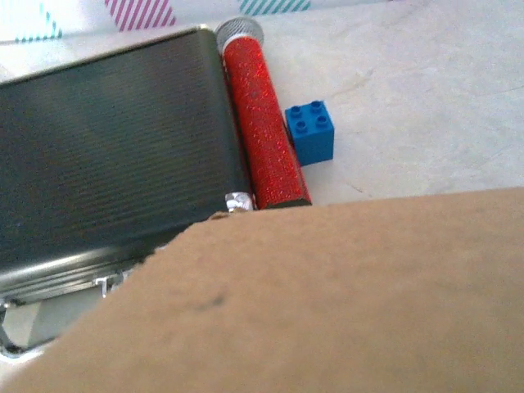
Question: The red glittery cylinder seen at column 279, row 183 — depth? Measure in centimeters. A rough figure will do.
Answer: 22 centimeters or so.

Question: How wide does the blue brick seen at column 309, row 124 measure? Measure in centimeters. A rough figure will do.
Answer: The blue brick seen at column 309, row 124: about 3 centimeters.

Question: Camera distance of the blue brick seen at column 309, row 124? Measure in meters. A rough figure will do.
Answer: It's about 0.24 meters away.

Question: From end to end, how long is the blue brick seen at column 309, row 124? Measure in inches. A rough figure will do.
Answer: I'd put the blue brick seen at column 309, row 124 at 2 inches.

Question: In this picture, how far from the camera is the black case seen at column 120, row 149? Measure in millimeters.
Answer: Approximately 222 millimeters.

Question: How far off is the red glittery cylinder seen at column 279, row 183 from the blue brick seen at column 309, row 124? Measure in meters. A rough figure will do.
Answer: It's about 0.06 meters.

